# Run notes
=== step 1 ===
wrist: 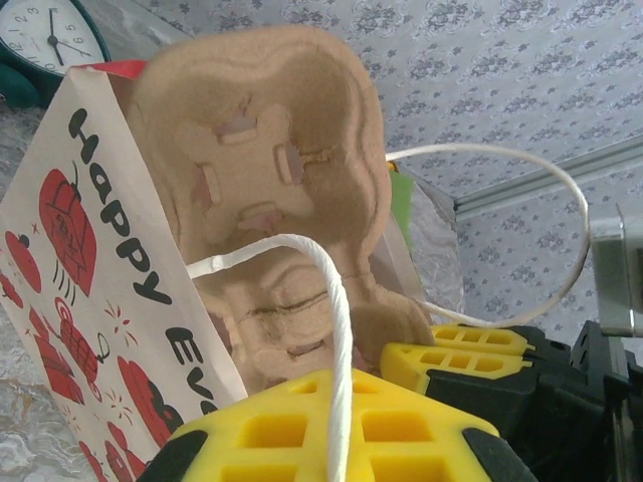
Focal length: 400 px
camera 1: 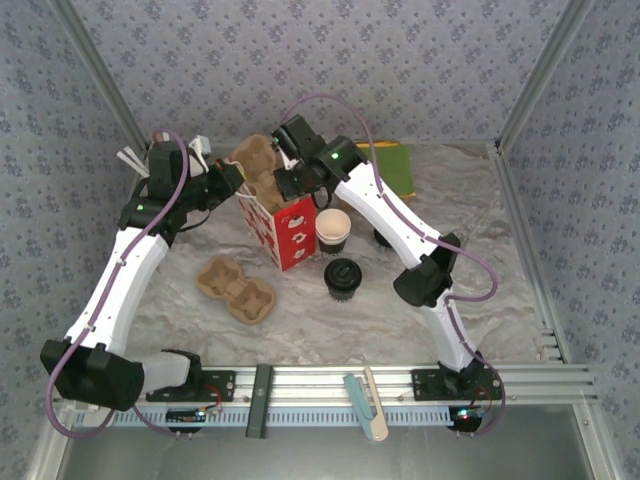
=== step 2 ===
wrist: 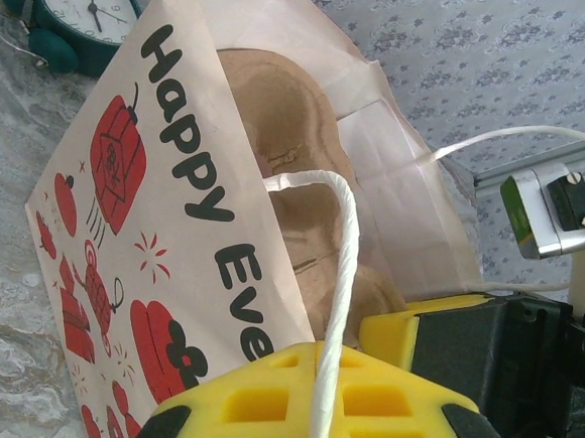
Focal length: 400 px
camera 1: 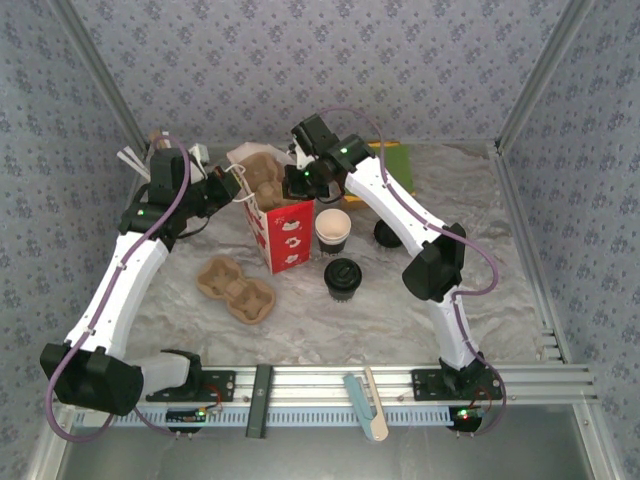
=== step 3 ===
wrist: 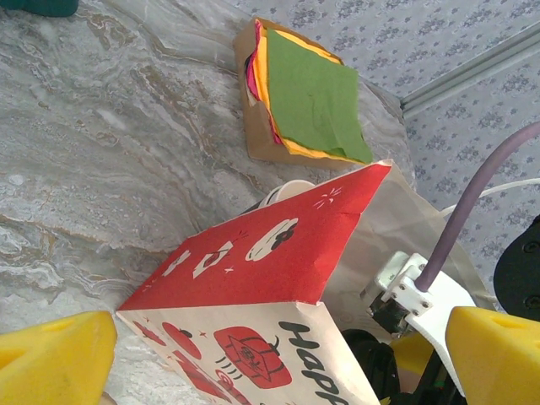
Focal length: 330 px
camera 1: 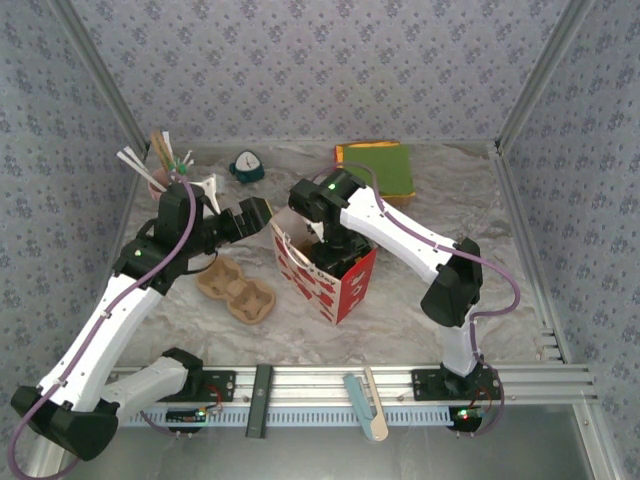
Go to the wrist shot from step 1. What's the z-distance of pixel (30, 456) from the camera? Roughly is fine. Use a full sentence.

As far as I can tell, pixel (30, 456) is 28 cm from the camera.

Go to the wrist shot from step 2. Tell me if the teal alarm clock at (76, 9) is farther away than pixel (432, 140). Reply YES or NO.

NO

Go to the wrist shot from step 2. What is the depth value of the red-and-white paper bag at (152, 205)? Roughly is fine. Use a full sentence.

The depth of the red-and-white paper bag at (152, 205) is 15 cm.

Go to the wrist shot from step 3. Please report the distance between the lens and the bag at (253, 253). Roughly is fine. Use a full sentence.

In camera coordinates, the bag at (253, 253) has a depth of 20 cm.

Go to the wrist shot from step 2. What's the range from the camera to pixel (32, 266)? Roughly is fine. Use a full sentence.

The camera's distance to pixel (32, 266) comes out to 31 cm.

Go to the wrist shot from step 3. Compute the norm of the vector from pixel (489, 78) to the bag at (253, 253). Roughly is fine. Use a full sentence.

distance from pixel (489, 78) to the bag at (253, 253) is roughly 83 cm

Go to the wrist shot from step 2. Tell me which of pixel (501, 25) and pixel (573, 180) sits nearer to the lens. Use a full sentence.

Of pixel (573, 180) and pixel (501, 25), the one nearer the lens is pixel (573, 180).

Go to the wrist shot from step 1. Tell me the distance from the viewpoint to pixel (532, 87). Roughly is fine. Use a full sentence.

From where the picture was taken, pixel (532, 87) is about 60 cm away.

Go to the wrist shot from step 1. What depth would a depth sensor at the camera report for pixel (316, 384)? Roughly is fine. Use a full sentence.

Looking through the camera, pixel (316, 384) is about 8 cm away.

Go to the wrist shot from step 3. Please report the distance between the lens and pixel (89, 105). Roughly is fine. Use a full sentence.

Along the camera's viewing axis, pixel (89, 105) is 36 cm out.

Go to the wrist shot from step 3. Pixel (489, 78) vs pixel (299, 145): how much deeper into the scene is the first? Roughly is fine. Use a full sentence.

The distance from the camera to pixel (489, 78) exceeds that to pixel (299, 145) by 31 cm.

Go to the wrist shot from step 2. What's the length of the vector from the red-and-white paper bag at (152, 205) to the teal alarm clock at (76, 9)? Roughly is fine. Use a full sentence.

The 3D distance between the red-and-white paper bag at (152, 205) and the teal alarm clock at (76, 9) comes to 27 cm.

